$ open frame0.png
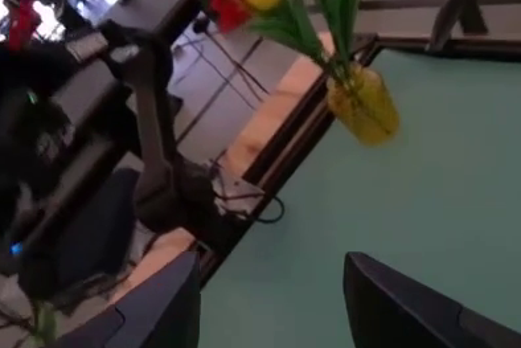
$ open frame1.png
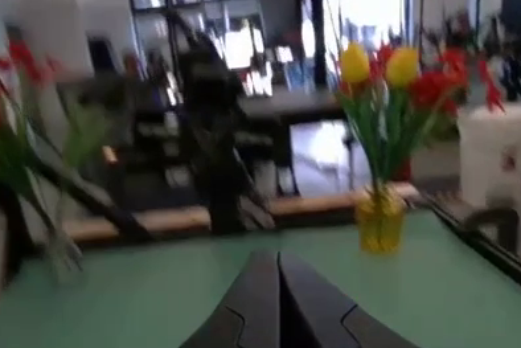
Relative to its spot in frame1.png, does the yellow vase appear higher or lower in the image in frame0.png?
Higher

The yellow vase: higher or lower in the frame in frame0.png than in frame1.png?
Higher

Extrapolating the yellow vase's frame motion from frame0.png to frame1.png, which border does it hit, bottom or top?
Bottom

